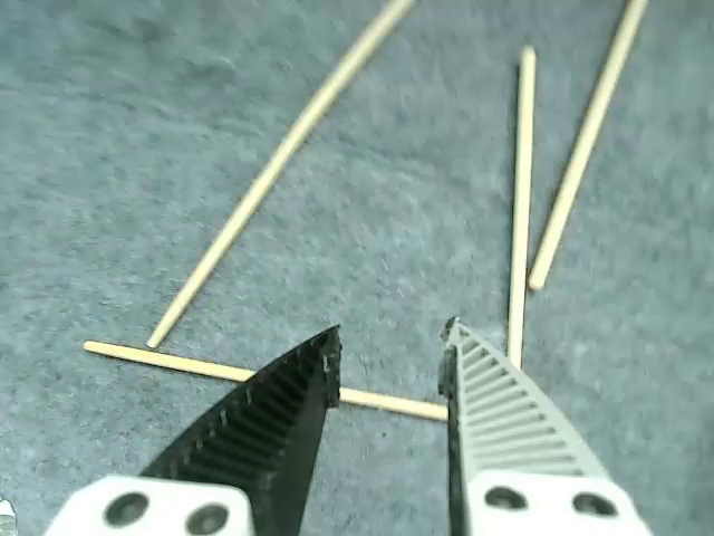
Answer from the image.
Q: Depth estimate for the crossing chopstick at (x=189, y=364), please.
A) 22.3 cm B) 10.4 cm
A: A) 22.3 cm
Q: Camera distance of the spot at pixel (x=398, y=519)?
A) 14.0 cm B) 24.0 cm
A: B) 24.0 cm
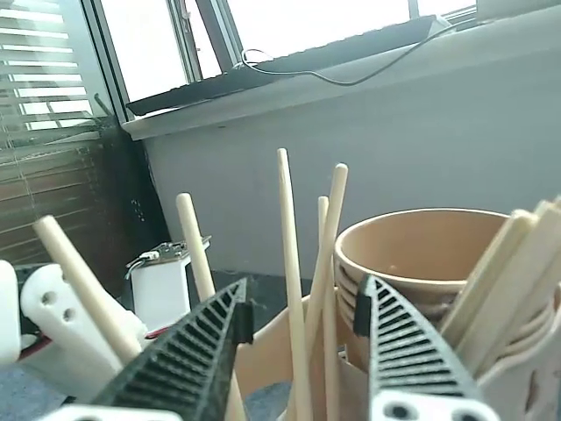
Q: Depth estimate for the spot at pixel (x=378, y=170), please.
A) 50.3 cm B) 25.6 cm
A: A) 50.3 cm
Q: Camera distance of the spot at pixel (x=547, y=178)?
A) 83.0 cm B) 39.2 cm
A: B) 39.2 cm
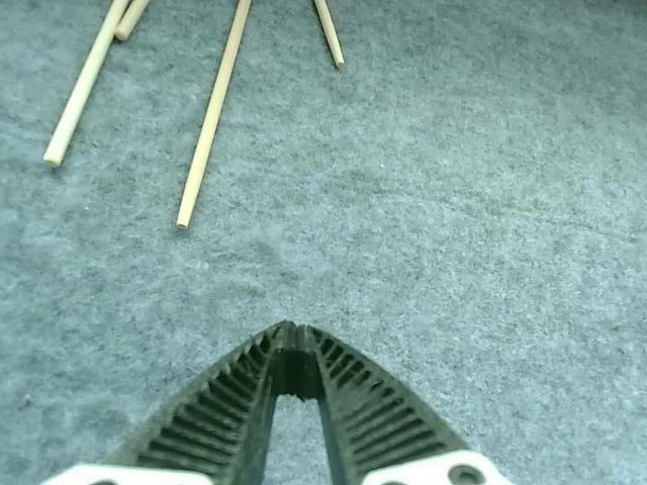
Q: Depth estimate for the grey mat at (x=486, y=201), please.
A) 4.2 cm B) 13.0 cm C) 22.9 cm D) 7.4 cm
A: C) 22.9 cm
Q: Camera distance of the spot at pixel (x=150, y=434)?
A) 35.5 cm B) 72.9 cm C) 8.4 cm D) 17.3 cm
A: C) 8.4 cm
